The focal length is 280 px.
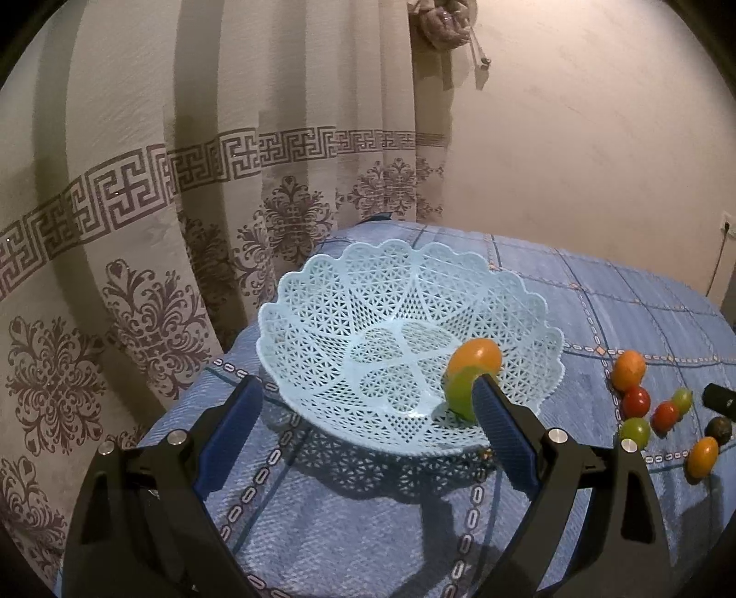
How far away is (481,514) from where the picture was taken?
0.383ft

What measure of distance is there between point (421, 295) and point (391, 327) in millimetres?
47

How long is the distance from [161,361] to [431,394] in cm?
21.9

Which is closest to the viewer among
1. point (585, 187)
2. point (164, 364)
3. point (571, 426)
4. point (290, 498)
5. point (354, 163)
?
point (290, 498)

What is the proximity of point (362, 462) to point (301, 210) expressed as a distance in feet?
1.157

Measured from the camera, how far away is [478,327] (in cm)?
24.0

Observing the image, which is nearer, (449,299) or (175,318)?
(175,318)

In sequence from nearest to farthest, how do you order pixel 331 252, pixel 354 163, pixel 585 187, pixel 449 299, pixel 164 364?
pixel 164 364, pixel 449 299, pixel 331 252, pixel 354 163, pixel 585 187

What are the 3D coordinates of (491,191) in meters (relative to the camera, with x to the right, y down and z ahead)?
(0.493, -0.429, 0.971)

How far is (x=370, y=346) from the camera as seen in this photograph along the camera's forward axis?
0.236 meters

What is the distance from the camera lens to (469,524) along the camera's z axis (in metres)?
0.113

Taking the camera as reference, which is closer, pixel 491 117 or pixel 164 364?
pixel 164 364

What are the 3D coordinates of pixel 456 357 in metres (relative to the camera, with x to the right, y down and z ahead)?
(0.064, 0.040, 0.190)

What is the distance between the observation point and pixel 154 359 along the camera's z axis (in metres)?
0.184

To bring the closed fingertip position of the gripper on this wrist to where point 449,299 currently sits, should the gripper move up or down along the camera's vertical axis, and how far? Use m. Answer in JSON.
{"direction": "up", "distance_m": 0.036}

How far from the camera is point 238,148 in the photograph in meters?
0.216

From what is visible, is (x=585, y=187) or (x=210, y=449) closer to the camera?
(x=210, y=449)

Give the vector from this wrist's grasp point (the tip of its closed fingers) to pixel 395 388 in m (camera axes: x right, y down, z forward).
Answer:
(0.023, 0.029, 0.070)

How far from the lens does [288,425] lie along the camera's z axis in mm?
176

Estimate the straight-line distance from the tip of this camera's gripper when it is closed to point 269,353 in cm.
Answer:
7.1

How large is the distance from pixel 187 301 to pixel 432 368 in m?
0.207

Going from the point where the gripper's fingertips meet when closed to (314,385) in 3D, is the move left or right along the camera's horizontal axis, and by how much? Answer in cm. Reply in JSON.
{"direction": "left", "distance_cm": 3.4}

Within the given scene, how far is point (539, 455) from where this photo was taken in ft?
0.201

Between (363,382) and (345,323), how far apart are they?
64mm

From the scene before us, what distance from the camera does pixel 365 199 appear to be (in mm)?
580

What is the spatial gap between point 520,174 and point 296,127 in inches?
35.87

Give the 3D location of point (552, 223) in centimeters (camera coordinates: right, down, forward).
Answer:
(74.3, -30.8, 91.6)
